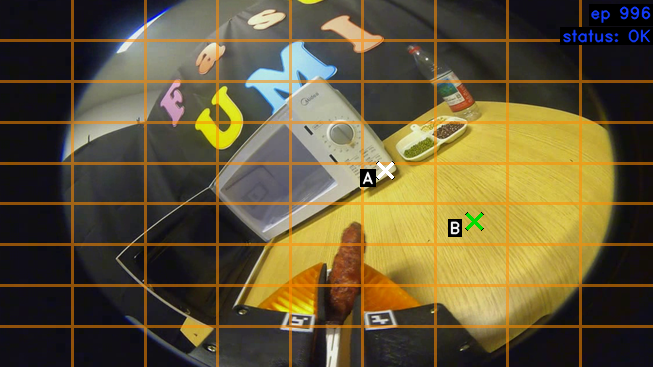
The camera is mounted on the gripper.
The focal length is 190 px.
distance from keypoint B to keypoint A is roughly 20.0 cm
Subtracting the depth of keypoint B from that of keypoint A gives 18.4 cm.
